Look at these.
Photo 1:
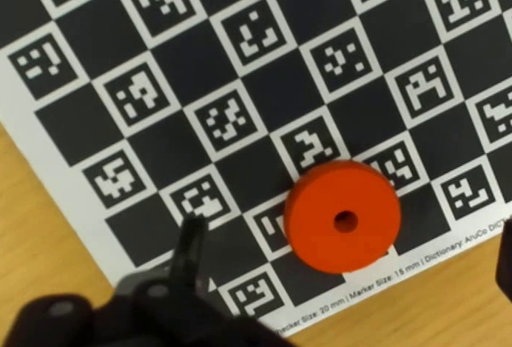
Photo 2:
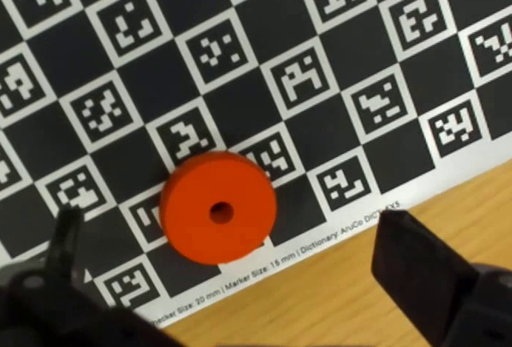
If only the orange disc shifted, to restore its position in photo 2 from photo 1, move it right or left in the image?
Left.
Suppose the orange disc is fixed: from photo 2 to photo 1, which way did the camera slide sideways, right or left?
Left.
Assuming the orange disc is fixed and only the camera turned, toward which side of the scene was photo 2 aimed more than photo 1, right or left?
Right.
